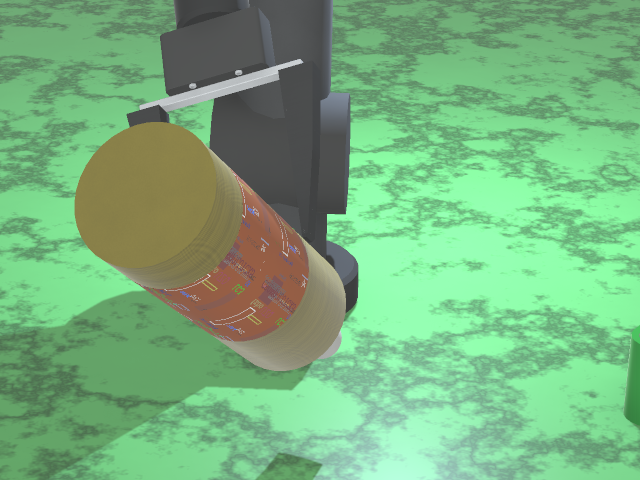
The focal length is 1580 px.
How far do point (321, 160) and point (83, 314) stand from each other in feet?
0.82

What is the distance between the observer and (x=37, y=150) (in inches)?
67.94

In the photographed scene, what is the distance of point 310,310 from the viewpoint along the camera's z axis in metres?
1.03

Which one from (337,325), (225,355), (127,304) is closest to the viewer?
(337,325)

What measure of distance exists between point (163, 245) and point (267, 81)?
23.3 centimetres

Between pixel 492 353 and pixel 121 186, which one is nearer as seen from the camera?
pixel 121 186

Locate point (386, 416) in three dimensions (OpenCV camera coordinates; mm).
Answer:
(50, 133, 1193)

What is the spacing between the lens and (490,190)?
64.32 inches

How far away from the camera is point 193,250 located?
87.9cm

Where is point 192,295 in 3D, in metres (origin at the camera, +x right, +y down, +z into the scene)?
(-0.075, 0.033, 0.926)

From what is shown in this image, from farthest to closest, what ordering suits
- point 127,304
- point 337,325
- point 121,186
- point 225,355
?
point 127,304 > point 225,355 > point 337,325 > point 121,186

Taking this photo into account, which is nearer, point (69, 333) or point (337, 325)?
point (337, 325)

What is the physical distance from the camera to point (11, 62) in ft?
6.66

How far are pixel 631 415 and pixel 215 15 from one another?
432 mm

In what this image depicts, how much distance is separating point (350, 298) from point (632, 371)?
274 mm

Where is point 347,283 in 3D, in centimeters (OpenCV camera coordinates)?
(2.3, 3.7, 134.0)

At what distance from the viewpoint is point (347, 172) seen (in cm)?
134.1

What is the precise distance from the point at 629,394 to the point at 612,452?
57 mm

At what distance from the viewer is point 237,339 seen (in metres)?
1.01

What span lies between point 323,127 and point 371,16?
3.319 ft

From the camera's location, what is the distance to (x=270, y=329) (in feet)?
3.30

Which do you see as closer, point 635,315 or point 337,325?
point 337,325

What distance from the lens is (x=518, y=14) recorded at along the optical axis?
2288mm
